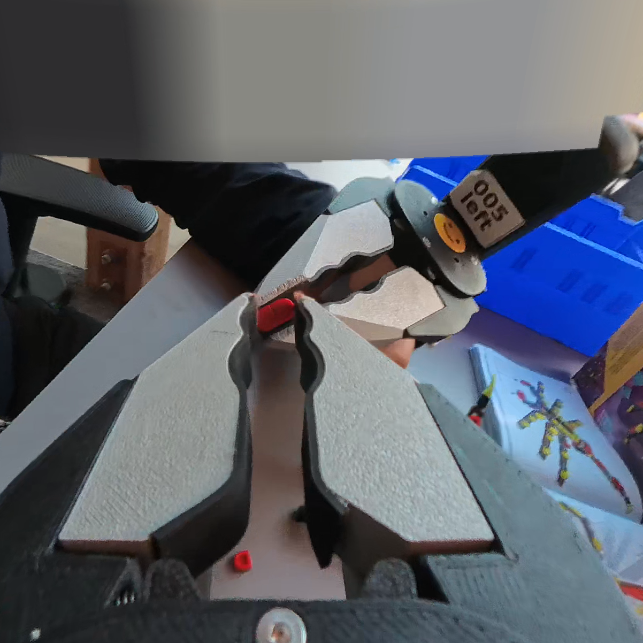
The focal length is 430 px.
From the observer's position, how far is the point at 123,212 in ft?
1.539

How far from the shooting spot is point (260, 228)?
343 mm

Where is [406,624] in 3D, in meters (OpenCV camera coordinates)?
(0.010, 0.036, 0.051)

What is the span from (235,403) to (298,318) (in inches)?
1.77

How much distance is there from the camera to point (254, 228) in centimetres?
34.5

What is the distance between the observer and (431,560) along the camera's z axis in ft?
0.205

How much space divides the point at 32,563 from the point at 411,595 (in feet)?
0.172

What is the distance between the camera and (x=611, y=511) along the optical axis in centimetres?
30.9

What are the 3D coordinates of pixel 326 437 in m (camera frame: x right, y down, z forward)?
(0.000, 0.022, 0.081)

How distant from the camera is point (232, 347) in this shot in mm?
104

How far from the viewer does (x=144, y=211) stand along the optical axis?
489 millimetres

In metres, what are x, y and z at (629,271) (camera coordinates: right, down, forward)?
(0.268, -0.043, 0.416)

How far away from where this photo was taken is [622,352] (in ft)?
1.246

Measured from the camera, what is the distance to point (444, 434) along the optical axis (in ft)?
0.277
